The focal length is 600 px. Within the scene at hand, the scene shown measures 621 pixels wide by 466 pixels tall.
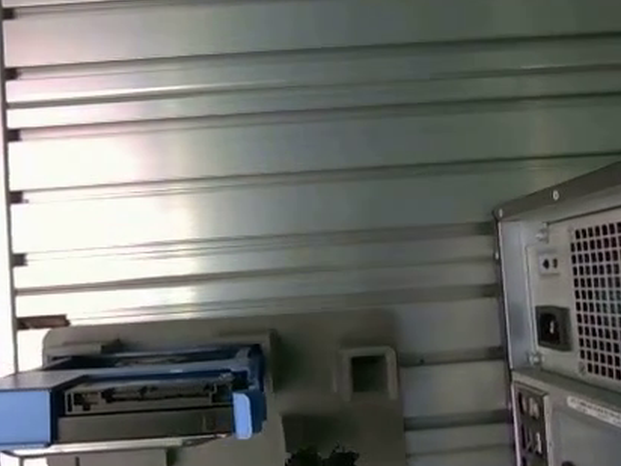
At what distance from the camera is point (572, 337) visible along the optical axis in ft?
1.05

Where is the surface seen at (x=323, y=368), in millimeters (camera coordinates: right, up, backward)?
(8, -83, -365)

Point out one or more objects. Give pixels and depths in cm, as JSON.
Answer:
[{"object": "table", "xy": [330, 112], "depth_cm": 38.6}]

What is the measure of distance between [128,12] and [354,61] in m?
0.15

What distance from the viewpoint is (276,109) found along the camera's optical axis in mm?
384

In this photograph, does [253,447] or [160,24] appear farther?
[160,24]

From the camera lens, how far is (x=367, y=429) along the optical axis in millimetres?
363

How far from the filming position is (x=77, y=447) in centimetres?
21.2

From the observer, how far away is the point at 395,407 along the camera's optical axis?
365mm

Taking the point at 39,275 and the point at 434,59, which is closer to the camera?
the point at 39,275

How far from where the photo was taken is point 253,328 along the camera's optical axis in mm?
365

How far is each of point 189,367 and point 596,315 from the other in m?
0.20

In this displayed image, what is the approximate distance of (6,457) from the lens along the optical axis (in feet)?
1.16

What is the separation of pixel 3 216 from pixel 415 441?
0.29 m

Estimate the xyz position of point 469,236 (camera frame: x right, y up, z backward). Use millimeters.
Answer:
(101, -2, -384)

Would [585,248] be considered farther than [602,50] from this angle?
No

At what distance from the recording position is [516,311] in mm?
369

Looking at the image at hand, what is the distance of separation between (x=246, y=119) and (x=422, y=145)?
0.11 meters
